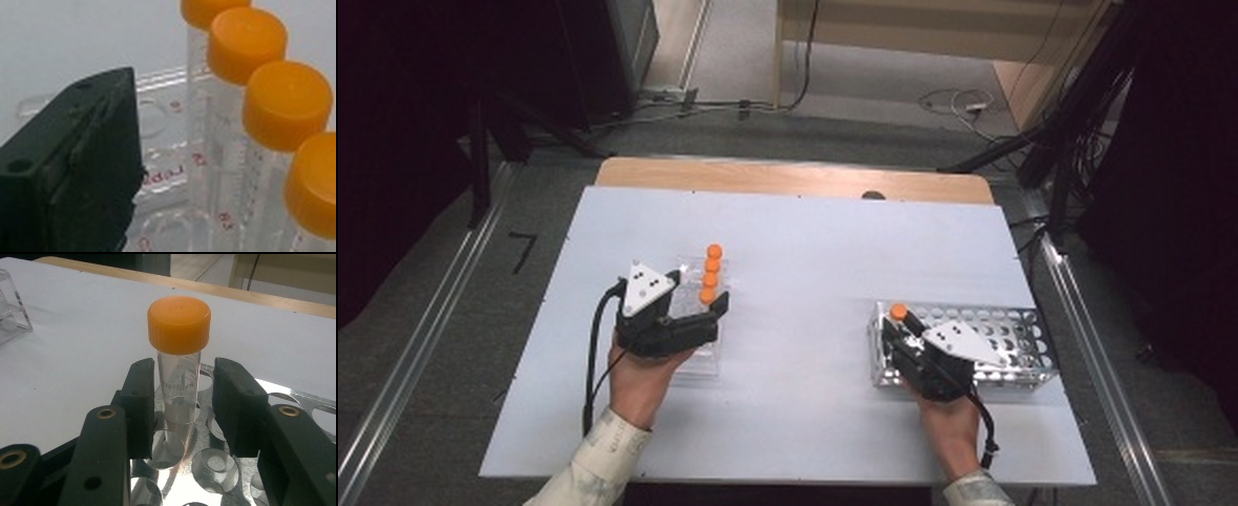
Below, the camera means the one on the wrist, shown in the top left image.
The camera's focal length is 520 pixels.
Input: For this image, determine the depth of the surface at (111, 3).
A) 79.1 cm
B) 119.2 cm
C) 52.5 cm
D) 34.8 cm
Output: D) 34.8 cm
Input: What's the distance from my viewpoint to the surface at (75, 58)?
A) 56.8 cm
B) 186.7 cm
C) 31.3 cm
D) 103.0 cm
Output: C) 31.3 cm
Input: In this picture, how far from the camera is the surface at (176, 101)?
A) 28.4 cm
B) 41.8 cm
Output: A) 28.4 cm
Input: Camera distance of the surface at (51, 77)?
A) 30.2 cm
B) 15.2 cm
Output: A) 30.2 cm
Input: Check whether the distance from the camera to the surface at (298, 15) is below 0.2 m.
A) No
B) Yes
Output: A) No
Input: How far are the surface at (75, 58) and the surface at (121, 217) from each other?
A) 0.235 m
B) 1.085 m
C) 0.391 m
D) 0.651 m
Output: A) 0.235 m
